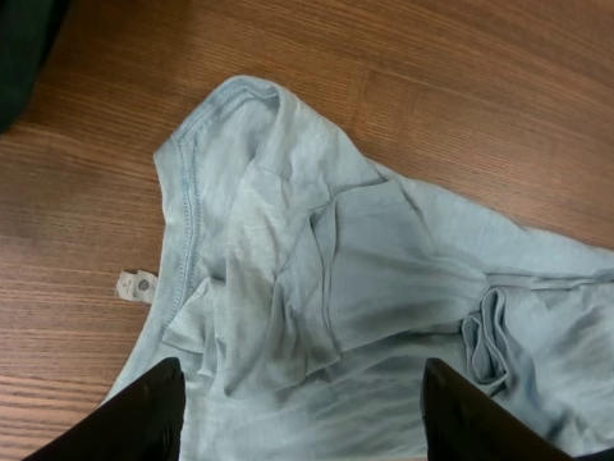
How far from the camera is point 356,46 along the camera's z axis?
25.8 cm

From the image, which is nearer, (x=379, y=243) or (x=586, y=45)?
(x=379, y=243)

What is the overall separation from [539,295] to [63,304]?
0.34 m

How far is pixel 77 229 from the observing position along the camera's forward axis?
22.6cm

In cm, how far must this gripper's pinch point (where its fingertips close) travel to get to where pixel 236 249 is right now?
16.6

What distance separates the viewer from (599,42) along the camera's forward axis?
0.32 meters

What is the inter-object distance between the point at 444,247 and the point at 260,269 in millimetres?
136

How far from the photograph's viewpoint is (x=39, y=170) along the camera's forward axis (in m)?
0.22

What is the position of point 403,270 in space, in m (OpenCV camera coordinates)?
(0.068, 0.029, 0.294)

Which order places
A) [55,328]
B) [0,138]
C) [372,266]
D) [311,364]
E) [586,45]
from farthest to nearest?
[586,45] > [372,266] > [311,364] > [55,328] > [0,138]

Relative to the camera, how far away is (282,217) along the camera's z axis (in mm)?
259

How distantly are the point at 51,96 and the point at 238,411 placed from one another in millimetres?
216

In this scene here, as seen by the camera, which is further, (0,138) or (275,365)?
(275,365)

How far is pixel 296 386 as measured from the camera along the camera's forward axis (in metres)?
0.28

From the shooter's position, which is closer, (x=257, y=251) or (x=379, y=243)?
(x=257, y=251)

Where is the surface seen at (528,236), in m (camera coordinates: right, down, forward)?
(0.174, 0.005, 0.323)

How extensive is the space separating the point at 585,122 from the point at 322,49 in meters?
0.22

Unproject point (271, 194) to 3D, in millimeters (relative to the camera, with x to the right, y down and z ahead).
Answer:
(-22, -22, 255)

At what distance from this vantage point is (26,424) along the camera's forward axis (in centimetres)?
23.4

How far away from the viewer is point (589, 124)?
326 millimetres

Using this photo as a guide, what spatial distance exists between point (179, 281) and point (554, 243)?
0.29 metres

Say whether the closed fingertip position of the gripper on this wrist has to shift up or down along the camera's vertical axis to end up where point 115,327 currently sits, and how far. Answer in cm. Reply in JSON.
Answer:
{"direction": "down", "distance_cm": 2.2}

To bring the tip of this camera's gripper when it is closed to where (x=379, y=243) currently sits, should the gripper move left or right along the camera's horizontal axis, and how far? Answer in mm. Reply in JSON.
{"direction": "right", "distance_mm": 50}

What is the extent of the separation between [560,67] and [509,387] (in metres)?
0.25

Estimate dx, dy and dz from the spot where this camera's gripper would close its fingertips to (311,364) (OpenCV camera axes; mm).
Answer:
(4, 51, 169)

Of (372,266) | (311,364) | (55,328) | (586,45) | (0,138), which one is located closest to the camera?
(0,138)

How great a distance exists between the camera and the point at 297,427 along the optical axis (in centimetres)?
28.7
